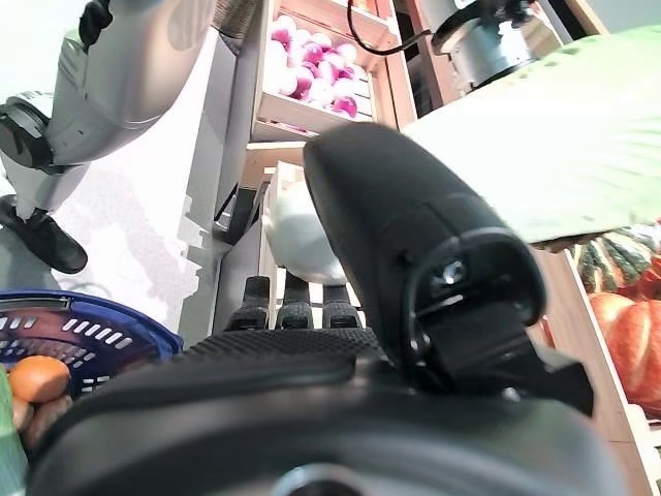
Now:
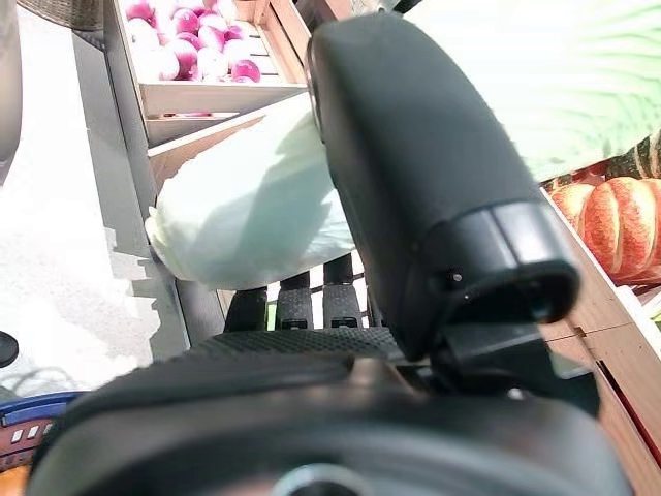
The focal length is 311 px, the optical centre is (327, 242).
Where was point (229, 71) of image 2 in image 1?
[333, 102]
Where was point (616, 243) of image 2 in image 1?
[639, 360]
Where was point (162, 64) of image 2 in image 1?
[284, 81]
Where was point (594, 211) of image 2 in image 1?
[626, 323]
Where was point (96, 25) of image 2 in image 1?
[238, 34]
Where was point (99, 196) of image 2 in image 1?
[191, 168]
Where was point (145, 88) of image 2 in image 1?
[264, 95]
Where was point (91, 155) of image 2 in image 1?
[197, 134]
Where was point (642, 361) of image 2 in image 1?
[631, 482]
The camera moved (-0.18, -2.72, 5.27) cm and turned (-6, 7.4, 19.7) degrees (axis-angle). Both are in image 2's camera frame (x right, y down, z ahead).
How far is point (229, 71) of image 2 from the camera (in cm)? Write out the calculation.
Same point in image 1: (333, 102)
Lens distortion: small
Without the rotation = (333, 102) rotated by (6, -7.4, -19.7) degrees = (236, 72)
Parallax in x = 236 - 229 = 7 px, too small to triangulate
Depth by eye: about 74.1 cm
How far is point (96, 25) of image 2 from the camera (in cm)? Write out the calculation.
Same point in image 1: (238, 34)
Lens distortion: small
Without the rotation = (238, 34) rotated by (6, -7.4, -19.7) degrees = (102, 25)
Parallax in x = 102 - 96 = 6 px, too small to triangulate
Depth by eye: about 111.0 cm
